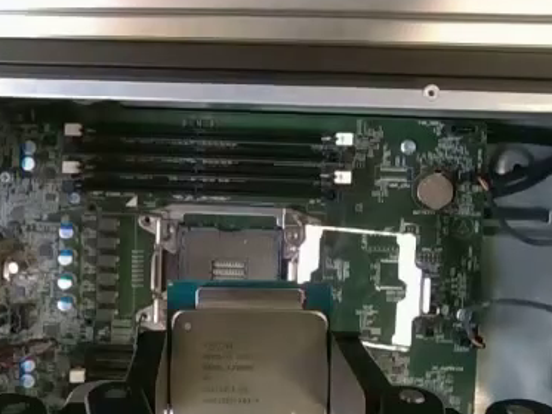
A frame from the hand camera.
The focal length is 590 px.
Which of these is closer to the viewer: the cpu near [247, 380] or the spot at pixel [135, 116]? The cpu near [247, 380].
For this image, is the camera closer to the spot at pixel [255, 394] or not, when compared with the spot at pixel [367, 176]? Yes.
distance camera the spot at pixel [403, 49]
No need to be exact. 18 cm.
Please compute the straight-line distance between the cpu near [247, 380] and the spot at pixel [188, 266]. No need to be exact. 18 cm.
How much distance separates the camera from the spot at pixel [21, 82]? No need to be exact. 17 cm.
